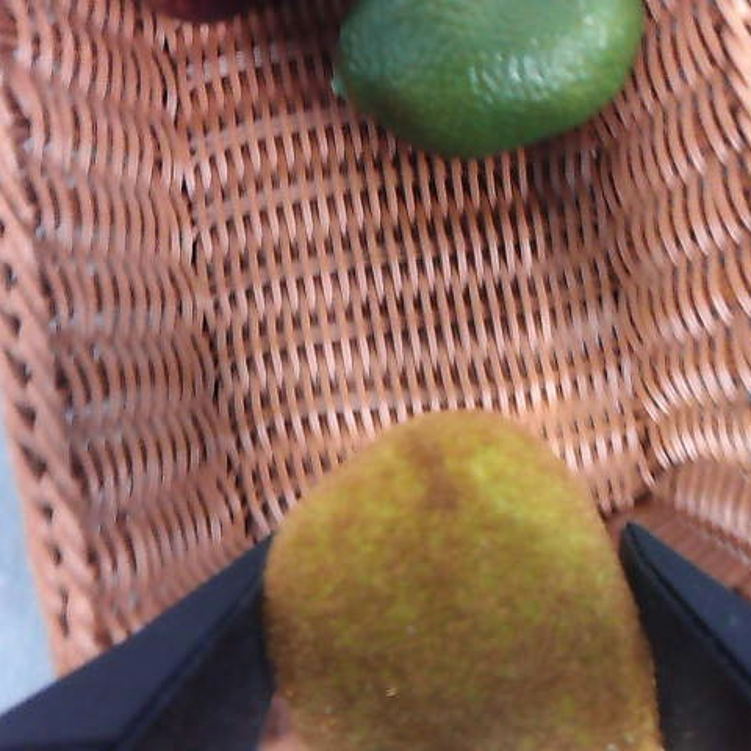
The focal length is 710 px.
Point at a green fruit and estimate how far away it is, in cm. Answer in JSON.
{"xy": [488, 64], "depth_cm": 18.1}
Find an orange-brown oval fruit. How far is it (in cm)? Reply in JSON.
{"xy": [457, 595], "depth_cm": 9.2}
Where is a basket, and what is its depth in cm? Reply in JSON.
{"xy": [420, 313], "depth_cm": 23.0}
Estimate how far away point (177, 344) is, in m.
0.210
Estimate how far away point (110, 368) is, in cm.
18.4
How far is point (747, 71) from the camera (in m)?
0.177
